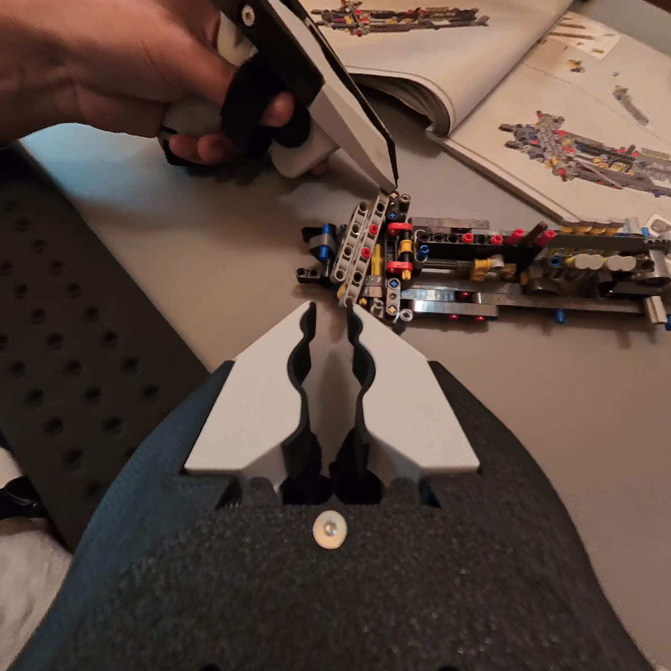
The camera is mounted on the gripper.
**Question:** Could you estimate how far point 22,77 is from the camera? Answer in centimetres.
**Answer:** 14.9 cm

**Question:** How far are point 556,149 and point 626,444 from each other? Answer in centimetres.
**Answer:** 20.9 cm

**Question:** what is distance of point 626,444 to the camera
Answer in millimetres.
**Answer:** 161 mm

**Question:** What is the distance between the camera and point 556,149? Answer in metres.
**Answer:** 0.212 m

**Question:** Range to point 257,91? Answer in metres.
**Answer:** 0.141 m

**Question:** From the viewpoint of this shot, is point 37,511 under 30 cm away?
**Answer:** yes

